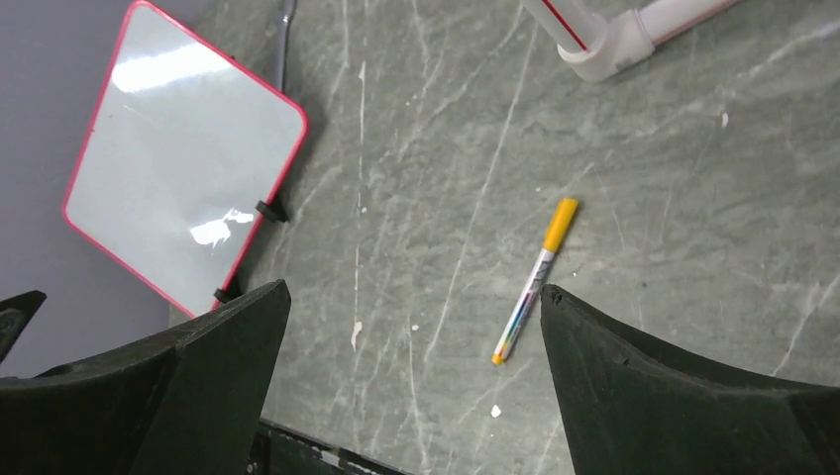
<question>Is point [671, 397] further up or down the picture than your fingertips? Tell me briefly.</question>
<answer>Point [671, 397] is further down in the picture.</answer>
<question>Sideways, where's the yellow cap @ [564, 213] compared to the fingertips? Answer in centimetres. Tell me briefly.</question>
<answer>Lining my fingers up with the yellow cap @ [564, 213] takes a sideways move of 10.6cm right.</answer>
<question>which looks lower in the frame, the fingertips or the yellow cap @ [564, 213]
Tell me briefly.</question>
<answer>In the frame, the fingertips appear lower than the yellow cap @ [564, 213].</answer>
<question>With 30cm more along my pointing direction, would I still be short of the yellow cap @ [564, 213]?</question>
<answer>no</answer>
